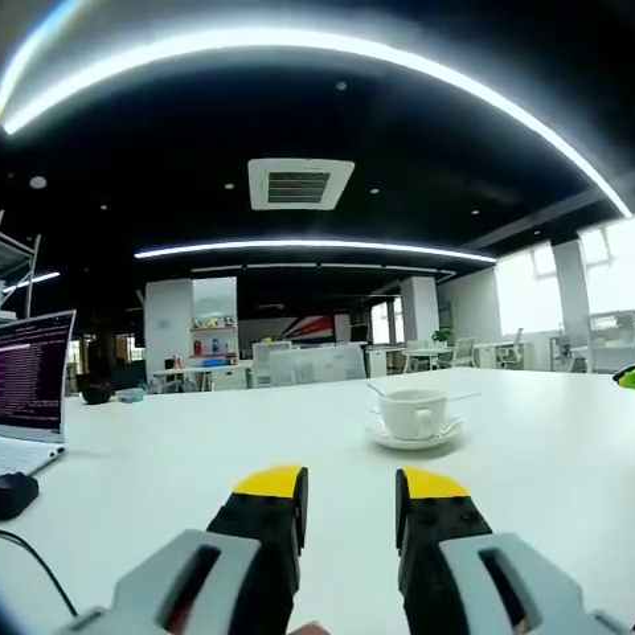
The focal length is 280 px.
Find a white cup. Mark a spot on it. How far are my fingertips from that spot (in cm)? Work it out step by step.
Where the fingertips would meet: pixel (338, 450), depth ≈ 12.4 cm
White cup: pixel (412, 413), depth ≈ 35.2 cm
Ahead = object depth - fingertip depth = 35.2 - 12.4 = 22.8 cm
Right of the fingertips ≈ 9.2 cm
Down from the fingertips ≈ 4.2 cm
Distance = sqrt(ahead^2 + right^2 + down^2) = sqrt(22.8^2 + 9.2^2 + 4.2^2) = 24.9 cm
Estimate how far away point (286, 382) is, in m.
1.230
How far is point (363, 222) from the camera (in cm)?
361.6
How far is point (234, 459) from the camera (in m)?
0.353
